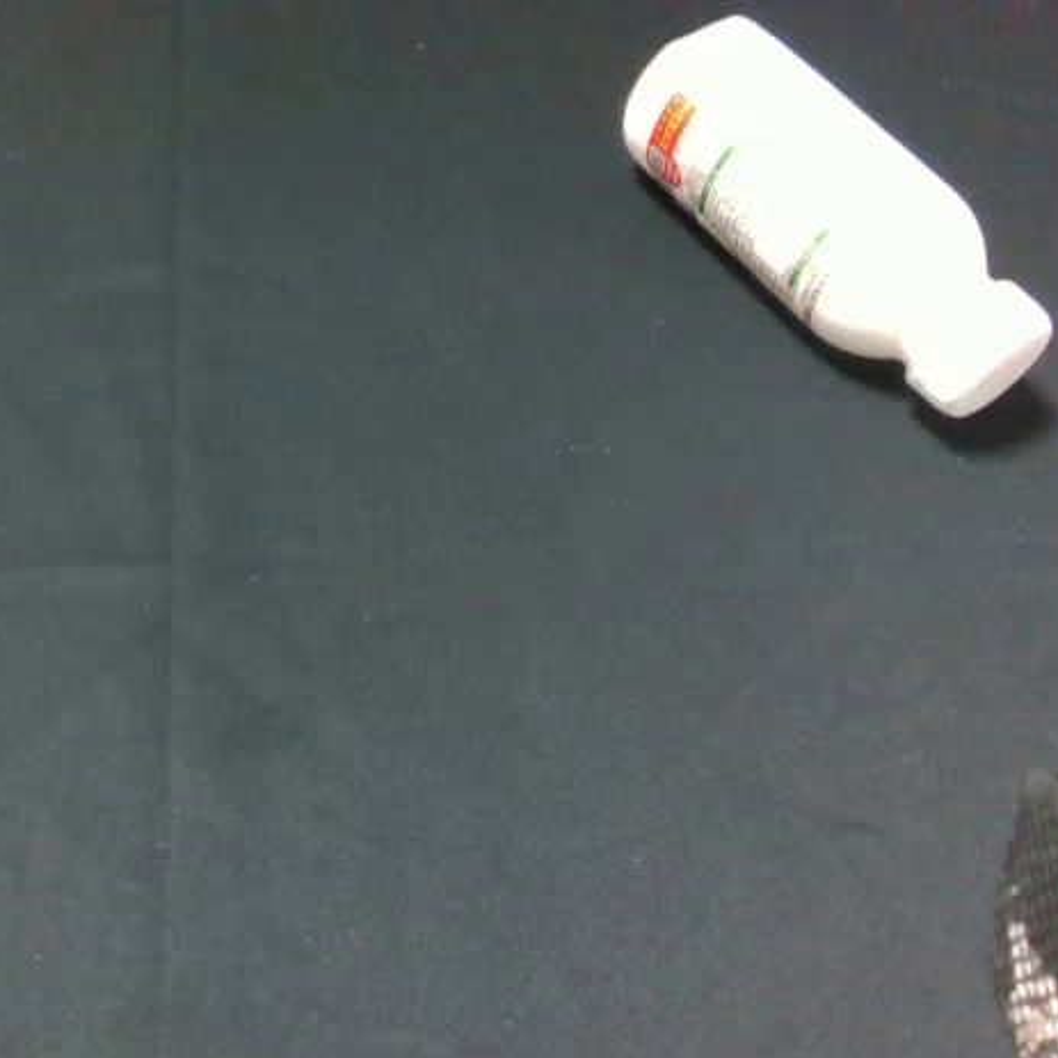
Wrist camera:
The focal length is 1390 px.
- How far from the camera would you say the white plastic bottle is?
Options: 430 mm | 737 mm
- 430 mm
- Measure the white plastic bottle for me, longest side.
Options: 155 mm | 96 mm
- 155 mm
